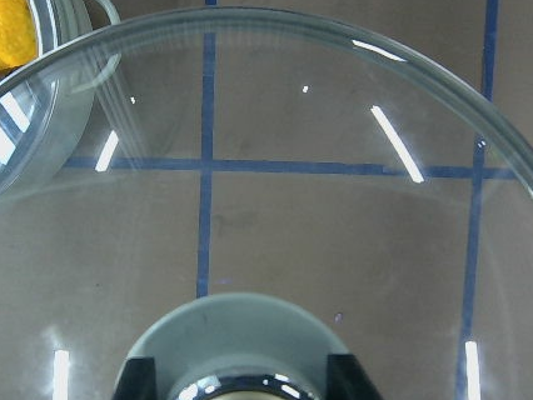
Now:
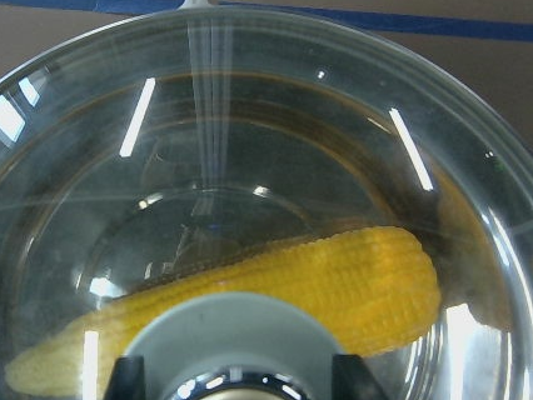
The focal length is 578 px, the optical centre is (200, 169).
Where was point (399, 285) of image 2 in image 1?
out of view
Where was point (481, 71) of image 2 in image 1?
out of view
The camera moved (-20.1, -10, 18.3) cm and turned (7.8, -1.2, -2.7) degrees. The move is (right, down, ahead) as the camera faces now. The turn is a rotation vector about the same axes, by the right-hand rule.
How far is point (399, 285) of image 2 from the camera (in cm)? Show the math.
Match in image 1: out of view, so can't triangulate
Estimated depth ~ 22.2 cm
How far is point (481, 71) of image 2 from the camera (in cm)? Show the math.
Match in image 1: out of view, so can't triangulate
Estimated depth ~ 31.7 cm
